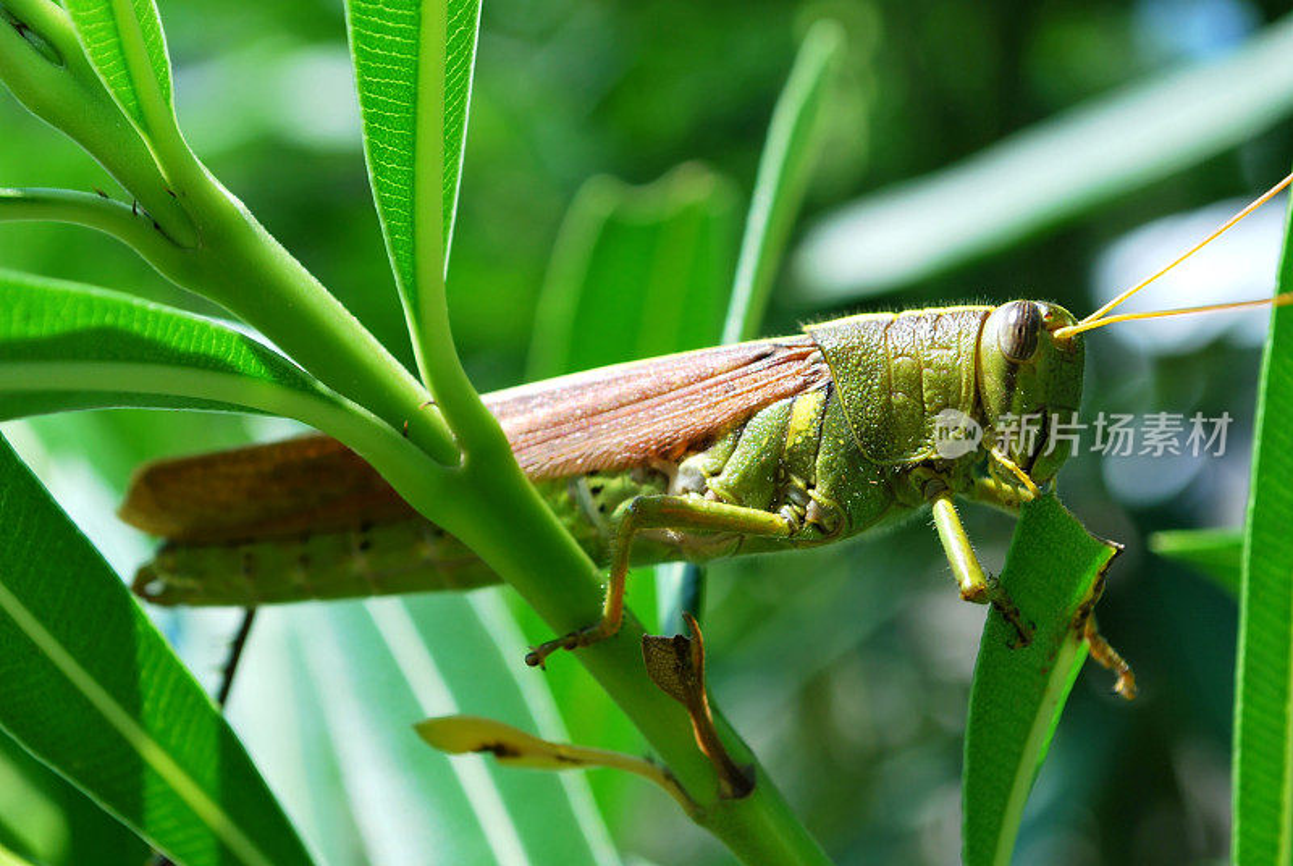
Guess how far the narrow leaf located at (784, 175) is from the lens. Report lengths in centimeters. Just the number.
14.0

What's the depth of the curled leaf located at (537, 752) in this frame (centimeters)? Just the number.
10.7

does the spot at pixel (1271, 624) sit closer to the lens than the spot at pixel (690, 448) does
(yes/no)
yes

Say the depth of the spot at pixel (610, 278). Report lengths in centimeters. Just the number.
16.0

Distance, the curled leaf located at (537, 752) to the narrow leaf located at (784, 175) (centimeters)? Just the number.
5.4

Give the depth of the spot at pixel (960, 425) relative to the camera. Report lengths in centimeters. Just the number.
13.8

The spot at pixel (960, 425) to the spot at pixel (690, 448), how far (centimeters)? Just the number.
2.1

